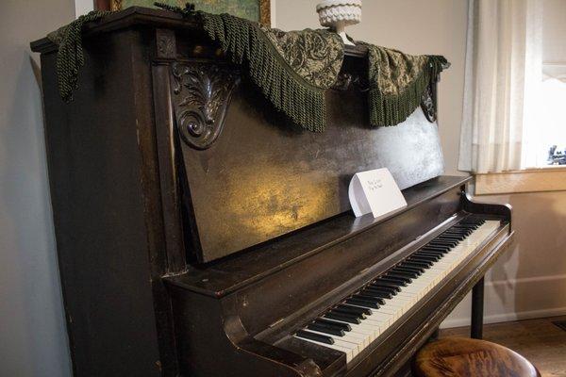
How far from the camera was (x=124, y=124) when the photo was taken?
3.15 feet

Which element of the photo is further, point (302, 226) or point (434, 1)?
point (434, 1)

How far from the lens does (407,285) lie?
1349mm

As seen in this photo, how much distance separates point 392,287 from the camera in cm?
131

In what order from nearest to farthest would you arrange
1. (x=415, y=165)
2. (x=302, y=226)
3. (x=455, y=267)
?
1. (x=302, y=226)
2. (x=455, y=267)
3. (x=415, y=165)

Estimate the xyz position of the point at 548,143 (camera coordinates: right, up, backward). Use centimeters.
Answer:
(175, 30, -286)

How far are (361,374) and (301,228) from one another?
0.44 meters

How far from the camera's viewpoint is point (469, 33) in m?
2.60

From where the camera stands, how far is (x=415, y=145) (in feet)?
6.37

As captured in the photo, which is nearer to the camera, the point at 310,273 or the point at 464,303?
the point at 310,273

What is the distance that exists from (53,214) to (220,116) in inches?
26.1

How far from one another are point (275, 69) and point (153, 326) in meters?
0.67

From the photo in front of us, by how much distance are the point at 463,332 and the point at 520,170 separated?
1.09 metres

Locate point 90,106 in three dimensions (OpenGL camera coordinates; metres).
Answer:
(-0.47, 0.20, -1.05)

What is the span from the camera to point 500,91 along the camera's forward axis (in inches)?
101

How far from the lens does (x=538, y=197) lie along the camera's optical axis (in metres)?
2.81

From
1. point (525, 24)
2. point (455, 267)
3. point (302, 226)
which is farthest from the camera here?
point (525, 24)

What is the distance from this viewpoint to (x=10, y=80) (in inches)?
50.1

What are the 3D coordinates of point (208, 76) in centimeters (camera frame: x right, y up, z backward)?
(-17, 26, -100)

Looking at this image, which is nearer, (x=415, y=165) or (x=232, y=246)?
(x=232, y=246)

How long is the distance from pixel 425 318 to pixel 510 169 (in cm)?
175

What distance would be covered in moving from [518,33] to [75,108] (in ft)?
8.06

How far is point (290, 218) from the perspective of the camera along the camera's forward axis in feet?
3.98
